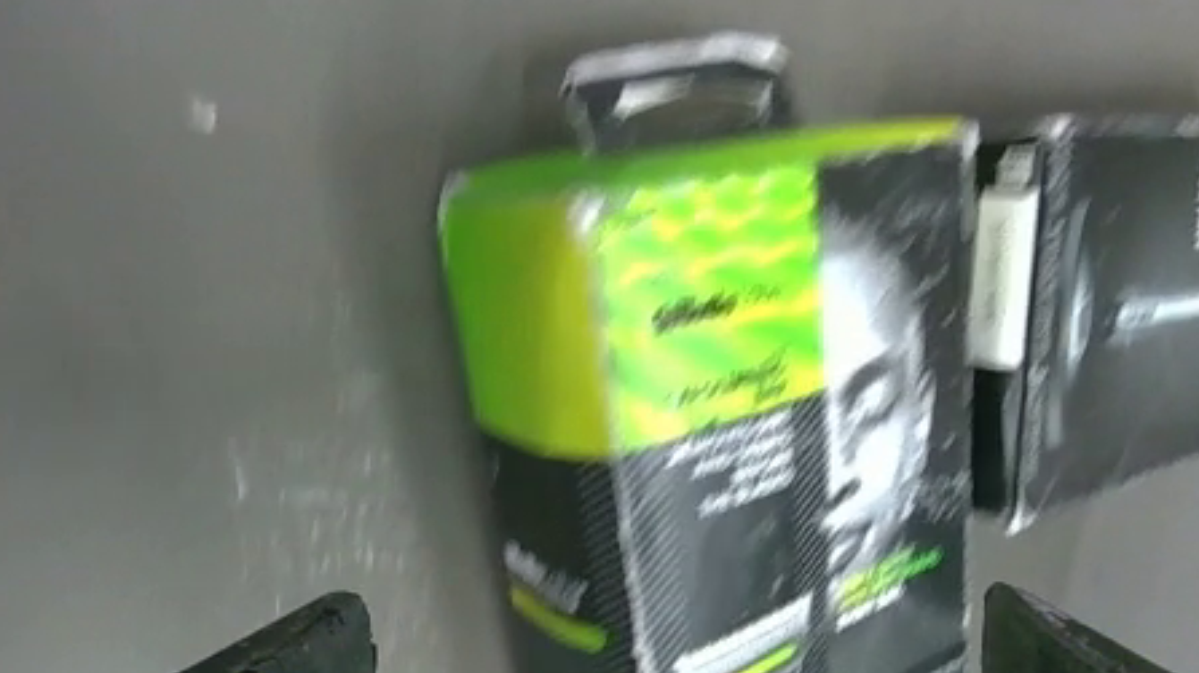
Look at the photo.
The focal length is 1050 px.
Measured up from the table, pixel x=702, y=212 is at 5.4 centimetres.
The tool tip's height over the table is 8.5 centimetres.
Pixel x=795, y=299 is 5.5 centimetres above the table.
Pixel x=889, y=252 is 5.5 centimetres above the table.
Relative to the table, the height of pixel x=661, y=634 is 5.4 centimetres.
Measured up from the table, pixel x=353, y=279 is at 0.0 centimetres.
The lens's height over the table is 19.4 centimetres.
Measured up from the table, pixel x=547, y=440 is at 3.9 centimetres.
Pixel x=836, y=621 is 5.3 centimetres above the table.
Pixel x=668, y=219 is 5.4 centimetres above the table.
